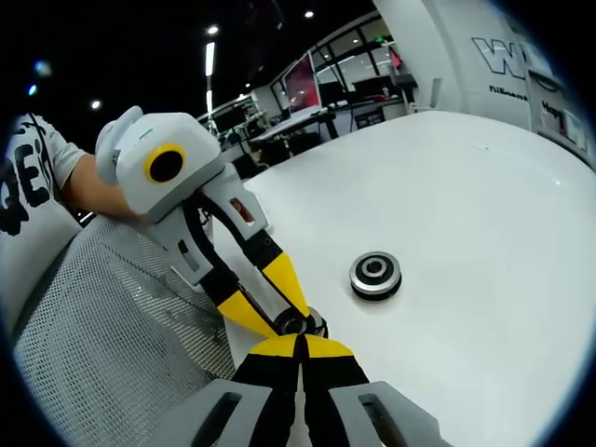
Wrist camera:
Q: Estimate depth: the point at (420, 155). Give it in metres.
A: 0.298 m
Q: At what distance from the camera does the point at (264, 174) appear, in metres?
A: 0.526 m
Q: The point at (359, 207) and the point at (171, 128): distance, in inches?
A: 8.8 in
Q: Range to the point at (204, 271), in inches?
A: 4.9 in
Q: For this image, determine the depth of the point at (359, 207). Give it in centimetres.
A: 24.5 cm
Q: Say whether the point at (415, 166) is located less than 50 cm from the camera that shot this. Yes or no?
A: yes
